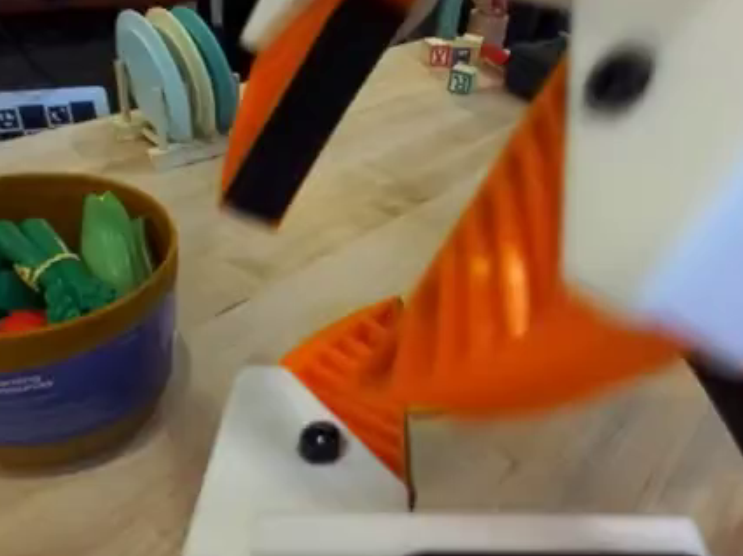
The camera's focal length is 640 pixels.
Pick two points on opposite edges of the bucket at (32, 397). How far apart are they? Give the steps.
Physical span ≈ 15.2 cm
Opposite edges: (11, 175), (11, 465)
Apparent span = 465 − 175 = 290 px
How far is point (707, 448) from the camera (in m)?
0.391
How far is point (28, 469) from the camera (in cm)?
31.6
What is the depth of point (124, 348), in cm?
28.7
